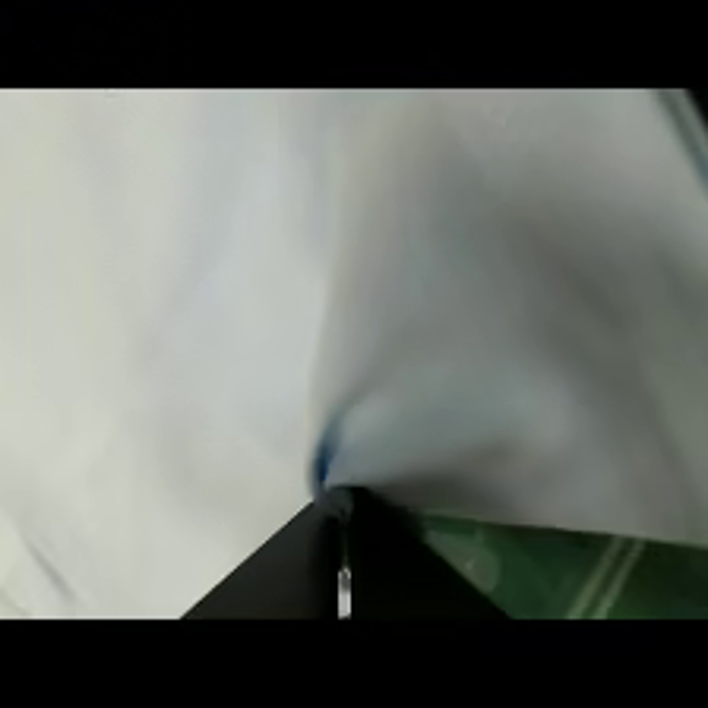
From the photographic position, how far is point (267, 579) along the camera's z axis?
0.461ft

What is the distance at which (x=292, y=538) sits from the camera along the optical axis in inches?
6.33

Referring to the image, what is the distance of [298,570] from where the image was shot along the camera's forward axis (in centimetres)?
14.4
